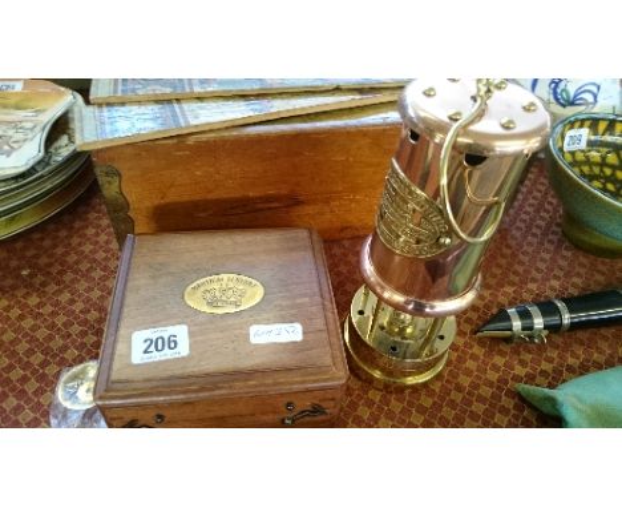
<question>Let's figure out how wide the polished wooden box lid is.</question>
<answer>0.158 metres</answer>
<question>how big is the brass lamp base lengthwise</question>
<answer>0.080 metres</answer>
